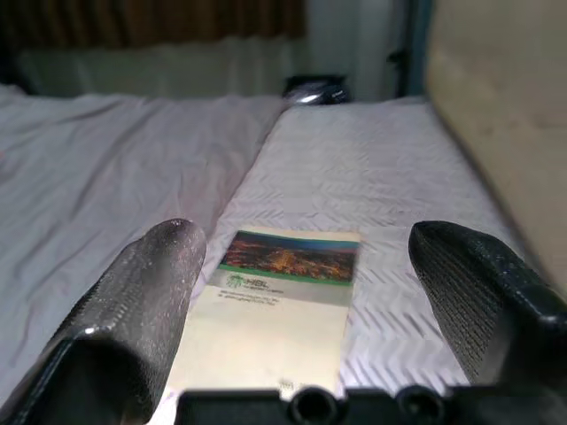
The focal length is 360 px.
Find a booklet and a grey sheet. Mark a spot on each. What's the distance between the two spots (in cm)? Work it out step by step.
Booklet: at (264, 325), depth ≈ 44.7 cm
Grey sheet: at (97, 168), depth ≈ 83.2 cm
Difference in the image plane ≈ 47.2 cm
Depth difference = 83.2 - 44.7 = 38.5 cm
Straight-line distance = sqrt(difference in the image plane^2 + depth difference^2) = sqrt(47.2^2 + 38.5^2) = 60.9 cm
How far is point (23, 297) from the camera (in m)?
0.486
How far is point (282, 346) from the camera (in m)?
0.420
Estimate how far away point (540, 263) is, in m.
0.442
